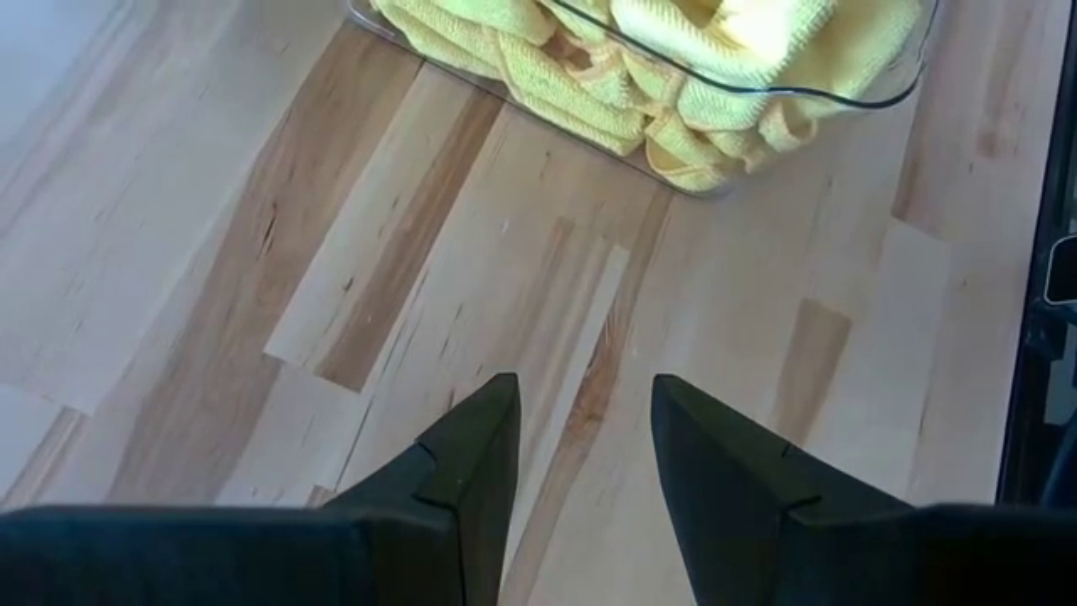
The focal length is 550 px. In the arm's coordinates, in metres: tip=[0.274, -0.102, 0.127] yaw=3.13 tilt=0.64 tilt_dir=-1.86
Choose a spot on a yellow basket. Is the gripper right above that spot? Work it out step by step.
Yellow basket: pixel (707, 169)
Where the gripper would land: (503, 431)
Gap right in the image ≈ 0.088 m
Gap up in the image ≈ 0.118 m
Image right, in the arm's axes = (cos(yaw), sin(yaw)) = (cos(3.13), sin(3.13)) = (-1.000, 0.012)
Image up, in the arm's axes = (-sin(yaw), cos(yaw)) = (-0.012, -1.000)
Move = gap right × image right + gap up × image up = 0.088 × (-1.000, 0.012) + 0.118 × (-0.012, -1.000) = (-0.089, -0.117) m
Target = tip + move = (0.274, -0.102) + (-0.089, -0.117) = (0.185, -0.219) m
Length of the move = √((-0.089)² + (-0.117)²) = 0.147 m
Lined up (within 0.02 m)? 0.147 ≥ 0.02, so no
